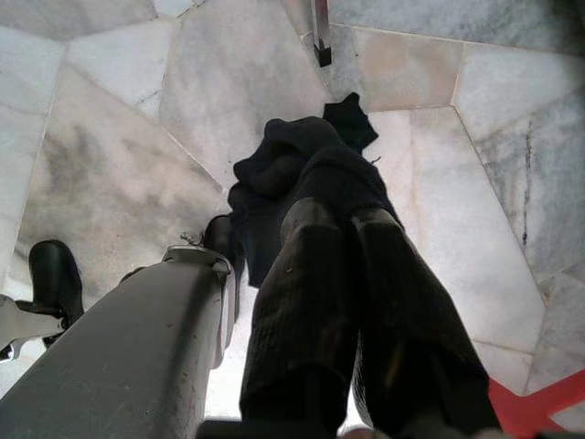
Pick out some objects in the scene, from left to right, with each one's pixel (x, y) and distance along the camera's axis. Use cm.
- metal furniture leg: [17, 326], 49.0 cm
- metal furniture leg: [321, 29], 58.5 cm

